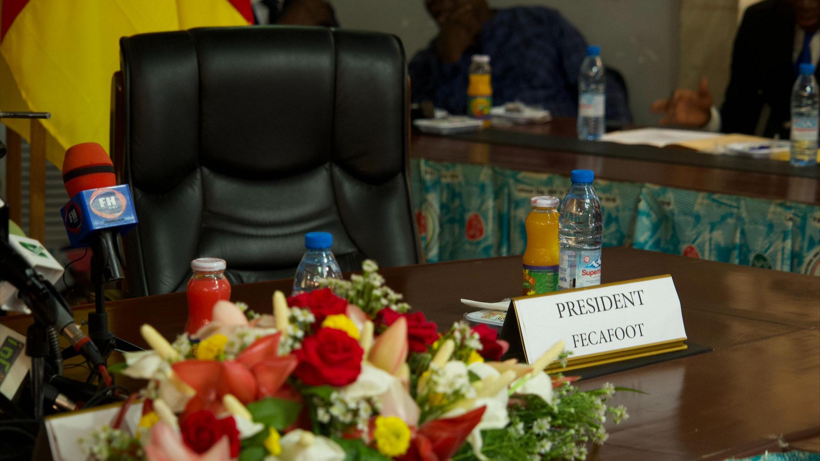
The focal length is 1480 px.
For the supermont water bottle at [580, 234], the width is 0.07 m.
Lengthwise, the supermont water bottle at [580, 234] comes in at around 0.19 m.
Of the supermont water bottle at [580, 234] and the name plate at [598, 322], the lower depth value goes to the name plate.
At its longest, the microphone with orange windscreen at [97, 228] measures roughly 0.27 m.
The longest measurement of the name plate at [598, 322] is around 0.24 m.
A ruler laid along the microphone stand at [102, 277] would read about 0.19 m.
